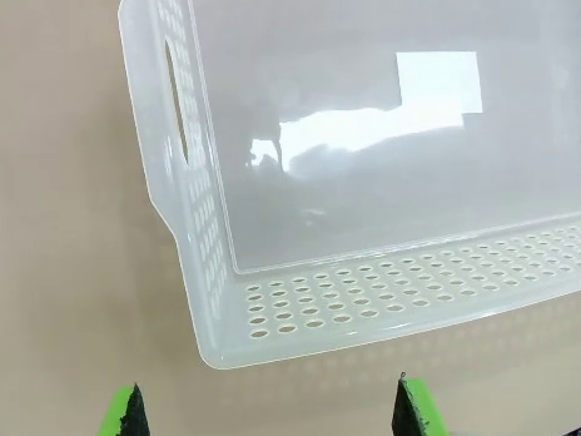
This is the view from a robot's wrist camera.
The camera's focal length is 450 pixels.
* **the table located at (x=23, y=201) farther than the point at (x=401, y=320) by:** 4.0 centimeters
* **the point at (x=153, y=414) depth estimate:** 25.3 centimeters
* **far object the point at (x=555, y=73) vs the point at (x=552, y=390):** the point at (x=552, y=390)
